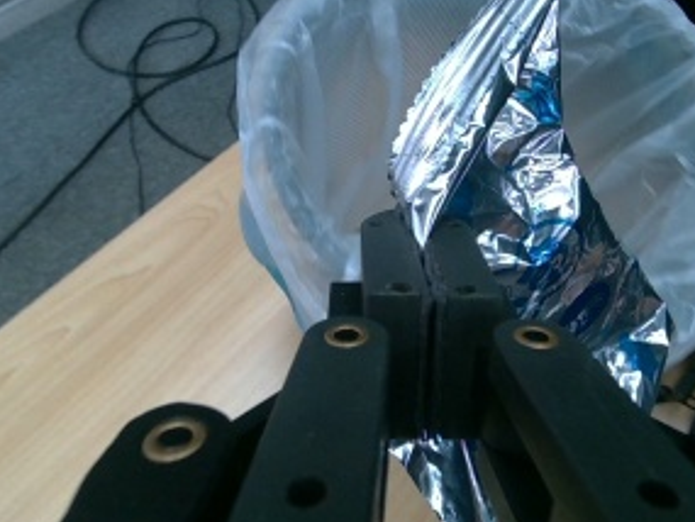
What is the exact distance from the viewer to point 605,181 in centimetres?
33.4

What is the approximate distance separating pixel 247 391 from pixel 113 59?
1297 mm

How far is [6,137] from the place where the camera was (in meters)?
1.315

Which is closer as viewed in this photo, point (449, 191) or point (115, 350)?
point (449, 191)

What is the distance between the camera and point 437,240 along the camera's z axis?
0.105 meters

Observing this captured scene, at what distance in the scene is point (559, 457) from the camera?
0.185 ft

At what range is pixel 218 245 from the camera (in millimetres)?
511

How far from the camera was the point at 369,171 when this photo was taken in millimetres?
422

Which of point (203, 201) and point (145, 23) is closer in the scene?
point (203, 201)

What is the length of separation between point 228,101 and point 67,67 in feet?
1.436

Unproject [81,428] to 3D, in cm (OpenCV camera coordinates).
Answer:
(-21.3, 13.4, 43.4)

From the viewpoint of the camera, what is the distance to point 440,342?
0.279 feet

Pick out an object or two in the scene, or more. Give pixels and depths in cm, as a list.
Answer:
- foil bag (542,215): 12.6 cm

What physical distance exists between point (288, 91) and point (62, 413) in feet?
1.120

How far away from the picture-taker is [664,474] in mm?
51

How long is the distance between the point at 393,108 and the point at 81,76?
132.9 centimetres

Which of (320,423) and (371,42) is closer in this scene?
(320,423)

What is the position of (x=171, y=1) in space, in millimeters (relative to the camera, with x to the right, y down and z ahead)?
(-504, -748, 1549)
